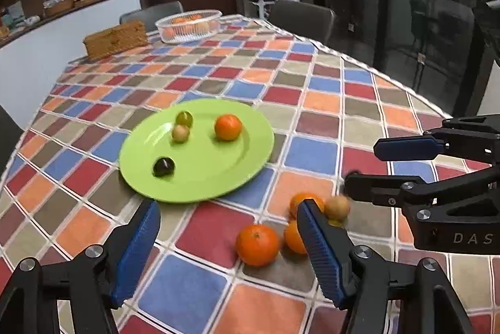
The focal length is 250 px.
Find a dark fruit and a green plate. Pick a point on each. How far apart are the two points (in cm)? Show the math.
Dark fruit: at (164, 167), depth ≈ 30.8 cm
Green plate: at (231, 170), depth ≈ 30.5 cm
Difference in the image plane ≈ 8.5 cm
Depth difference = 30.8 − 30.5 = 0.3 cm
Straight-line distance = √(difference in the image plane² + depth difference²) = √(8.5² + 0.3²) = 8.5 cm
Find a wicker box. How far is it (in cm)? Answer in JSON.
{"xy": [115, 44], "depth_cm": 86.1}
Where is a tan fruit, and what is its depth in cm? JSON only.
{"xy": [337, 208], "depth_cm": 23.2}
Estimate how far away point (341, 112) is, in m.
0.403
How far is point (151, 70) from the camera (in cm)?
65.7
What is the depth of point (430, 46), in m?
0.960
